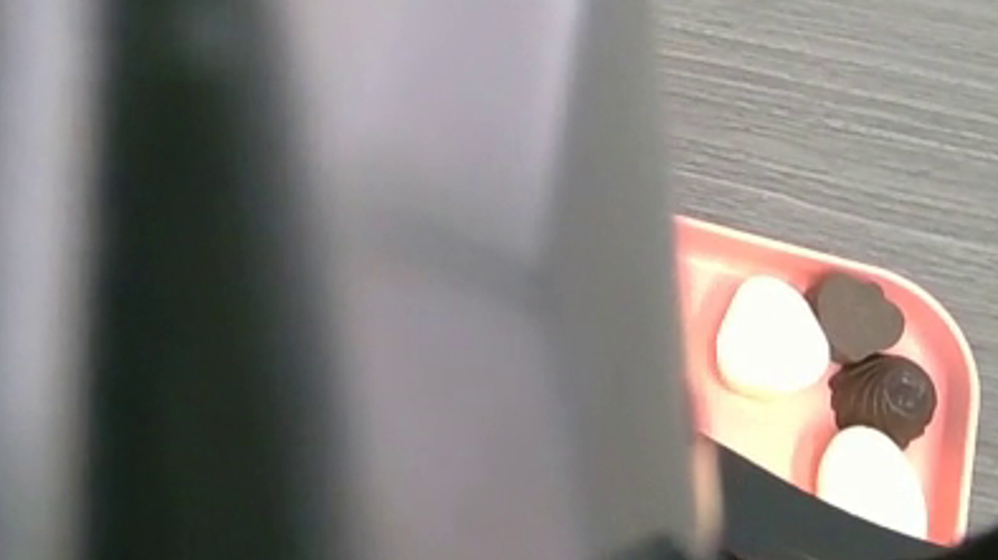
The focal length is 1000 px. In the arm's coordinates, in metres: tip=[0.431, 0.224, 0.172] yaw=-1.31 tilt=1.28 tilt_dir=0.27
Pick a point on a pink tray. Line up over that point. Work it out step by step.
Pink tray: at (781, 434)
Going straight down, the gripper lands at: (423, 511)
Error right in the image: about 0.105 m
Error up in the image: about 0.022 m
Image right, in the arm's axes = (cos(yaw), sin(yaw)) = (cos(-1.31), sin(-1.31)) = (0.258, -0.966)
Image up, in the arm's axes = (-sin(yaw), cos(yaw)) = (0.966, 0.258)
Move = error right * image right + error up * image up = 0.105 * (0.258, -0.966) + 0.022 * (0.966, 0.258) = (0.048, -0.096) m
New position = tip + move = (0.431, 0.224) + (0.048, -0.096) = (0.479, 0.128) m
Distance to move = sqrt(0.048^2 + (-0.096)^2) = 0.107 m
Lined up already (within 0.02 m)? 0.107 >= 0.02, so no
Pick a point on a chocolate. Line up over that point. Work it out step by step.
Chocolate: at (882, 394)
Going straight down, the gripper lands at: (423, 511)
Error right in the image: about 0.131 m
Error up in the image: about 0.029 m
Image right, in the arm's axes = (cos(yaw), sin(yaw)) = (cos(-1.31), sin(-1.31)) = (0.258, -0.966)
Image up, in the arm's axes = (-sin(yaw), cos(yaw)) = (0.966, 0.258)
Move = error right * image right + error up * image up = 0.131 * (0.258, -0.966) + 0.029 * (0.966, 0.258) = (0.062, -0.119) m
New position = tip + move = (0.431, 0.224) + (0.062, -0.119) = (0.493, 0.105) m
Distance to move = sqrt(0.062^2 + (-0.119)^2) = 0.134 m
Lined up already (within 0.02 m)? 0.134 >= 0.02, so no
